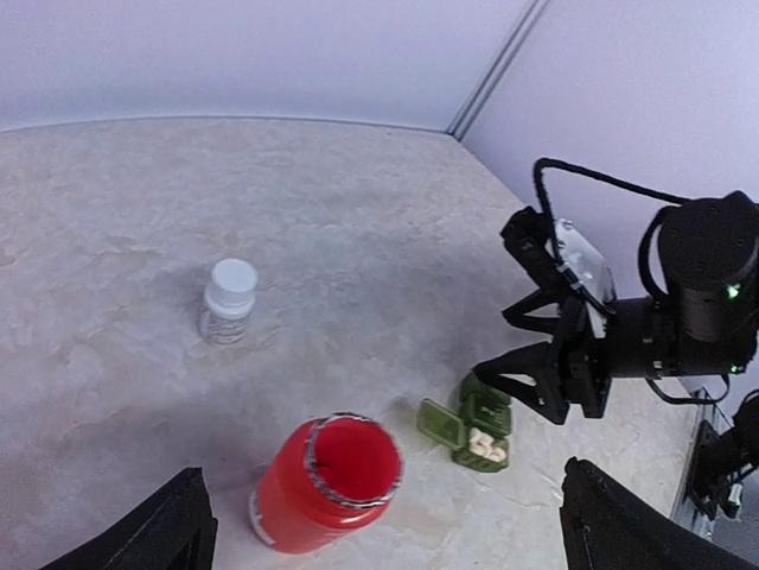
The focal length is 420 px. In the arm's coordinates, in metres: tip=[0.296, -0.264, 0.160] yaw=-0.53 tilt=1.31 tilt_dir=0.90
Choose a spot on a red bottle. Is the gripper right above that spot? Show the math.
Red bottle: pixel (312, 489)
Where the gripper would land: (263, 565)
Error right in the picture ≈ -0.002 m
Error up in the picture ≈ 0.019 m
Picture right, in the arm's axes = (cos(yaw), sin(yaw)) = (cos(-0.53), sin(-0.53)) = (0.863, -0.506)
Picture up, in the arm's axes = (-sin(yaw), cos(yaw)) = (0.506, 0.863)
Move = error right × picture right + error up × picture up = -0.002 × (0.863, -0.506) + 0.019 × (0.506, 0.863) = (0.008, 0.017) m
Target = tip + move = (0.296, -0.264) + (0.008, 0.017) = (0.304, -0.247) m
Distance to move = √(0.008² + 0.017²) = 0.019 m
Lined up (within 0.02 m)? 0.019 < 0.02, so yes
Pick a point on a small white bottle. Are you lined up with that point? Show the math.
Small white bottle: pixel (228, 297)
Where the gripper would land: (263, 565)
Error right in the picture ≈ -0.053 m
Error up in the picture ≈ 0.140 m
Picture right, in the arm's axes = (cos(yaw), sin(yaw)) = (cos(-0.53), sin(-0.53)) = (0.863, -0.506)
Picture up, in the arm's axes = (-sin(yaw), cos(yaw)) = (0.506, 0.863)
Move = error right × picture right + error up × picture up = -0.053 × (0.863, -0.506) + 0.140 × (0.506, 0.863) = (0.025, 0.148) m
Target = tip + move = (0.296, -0.264) + (0.025, 0.148) = (0.321, -0.116) m
Distance to move = √(0.025² + 0.148²) = 0.150 m
Lined up (within 0.02 m)? 0.150 ≥ 0.02, so no
